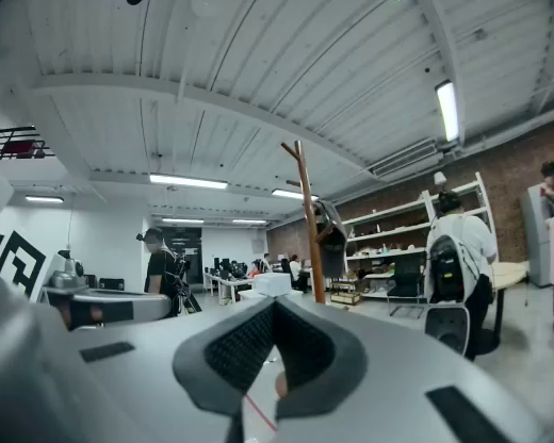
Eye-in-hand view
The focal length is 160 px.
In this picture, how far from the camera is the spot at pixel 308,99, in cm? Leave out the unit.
148.4
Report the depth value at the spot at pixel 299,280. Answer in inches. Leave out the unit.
183.9
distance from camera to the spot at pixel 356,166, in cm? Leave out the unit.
264.7
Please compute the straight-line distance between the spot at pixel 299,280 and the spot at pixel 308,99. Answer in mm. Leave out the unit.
4474
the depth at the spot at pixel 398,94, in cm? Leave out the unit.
128.8
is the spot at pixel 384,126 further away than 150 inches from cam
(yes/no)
no
